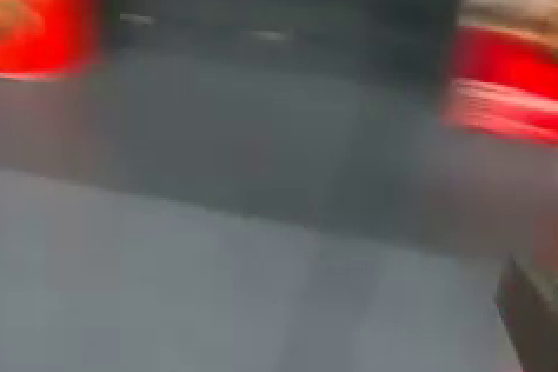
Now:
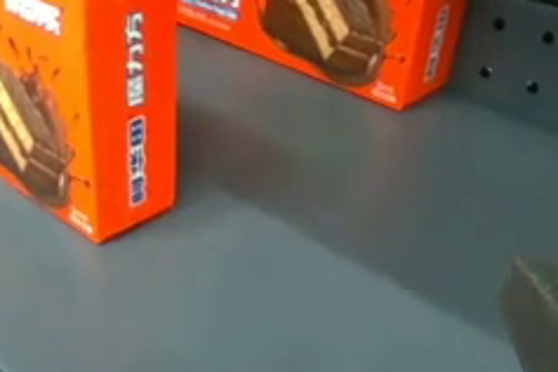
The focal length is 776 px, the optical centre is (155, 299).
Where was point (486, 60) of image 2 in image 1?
out of view
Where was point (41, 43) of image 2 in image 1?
out of view
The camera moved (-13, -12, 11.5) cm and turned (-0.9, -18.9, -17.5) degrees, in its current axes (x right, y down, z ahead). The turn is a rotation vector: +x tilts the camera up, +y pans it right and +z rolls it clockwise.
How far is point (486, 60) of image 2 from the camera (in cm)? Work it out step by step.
In image 1: out of view, so can't triangulate
Estimated depth: about 42.3 cm
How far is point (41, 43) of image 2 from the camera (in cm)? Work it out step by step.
In image 1: out of view, so can't triangulate
Estimated depth: about 30.1 cm
